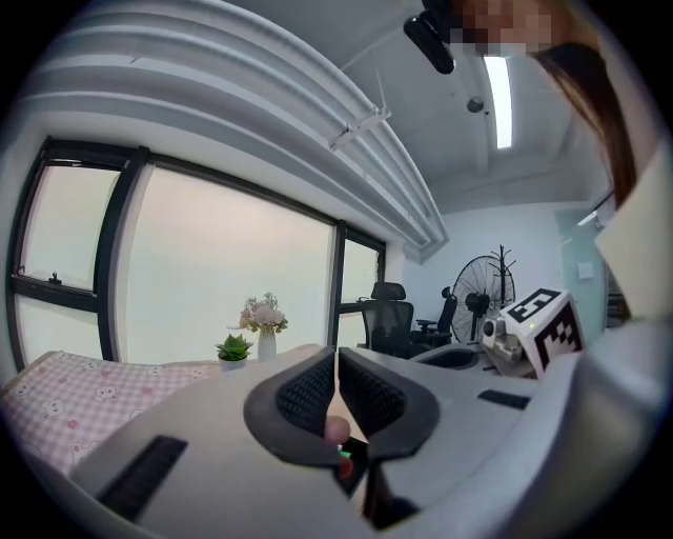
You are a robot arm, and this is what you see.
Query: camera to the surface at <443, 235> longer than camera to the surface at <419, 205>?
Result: yes
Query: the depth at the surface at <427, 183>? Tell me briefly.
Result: It's about 2.81 m away.
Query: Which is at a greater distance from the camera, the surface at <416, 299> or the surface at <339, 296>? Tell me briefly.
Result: That would be the surface at <416, 299>.
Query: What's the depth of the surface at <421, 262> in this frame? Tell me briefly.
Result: Somewhere near 2.72 m.
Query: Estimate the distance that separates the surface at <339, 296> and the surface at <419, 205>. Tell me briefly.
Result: The distance is about 1.37 m.
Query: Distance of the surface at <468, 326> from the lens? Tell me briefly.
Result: It's 1.32 m away.
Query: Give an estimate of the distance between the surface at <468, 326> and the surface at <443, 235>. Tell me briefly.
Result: Around 1.56 m.
